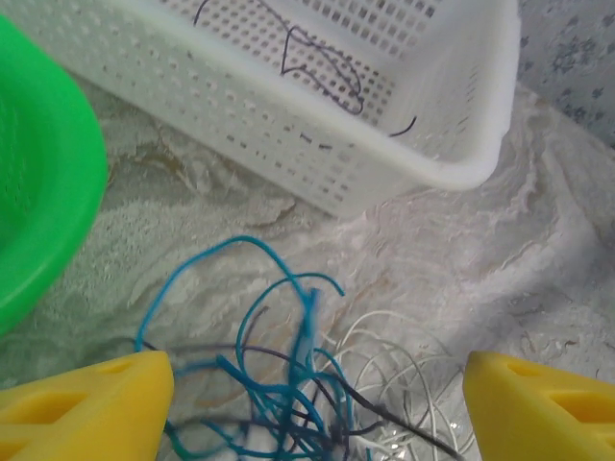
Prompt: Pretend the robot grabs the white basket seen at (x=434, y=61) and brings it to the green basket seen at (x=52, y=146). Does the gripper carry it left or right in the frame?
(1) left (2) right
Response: (1)

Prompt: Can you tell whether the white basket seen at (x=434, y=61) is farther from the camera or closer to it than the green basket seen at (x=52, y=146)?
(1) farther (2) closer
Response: (1)

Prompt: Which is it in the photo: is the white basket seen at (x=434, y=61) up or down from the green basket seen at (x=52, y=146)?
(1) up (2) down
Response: (1)

